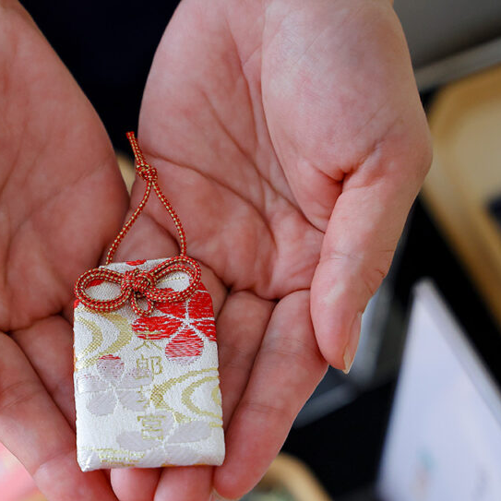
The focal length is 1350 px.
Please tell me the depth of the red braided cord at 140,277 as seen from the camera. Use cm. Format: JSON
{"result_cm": 45.0}
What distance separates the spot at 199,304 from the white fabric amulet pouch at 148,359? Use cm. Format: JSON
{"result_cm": 2.6}
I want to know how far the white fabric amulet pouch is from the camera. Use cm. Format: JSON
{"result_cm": 44.0}
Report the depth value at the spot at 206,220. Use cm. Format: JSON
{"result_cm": 46.9}
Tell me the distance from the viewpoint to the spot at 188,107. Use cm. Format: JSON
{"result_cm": 48.9}
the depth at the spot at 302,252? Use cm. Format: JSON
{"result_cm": 45.2}
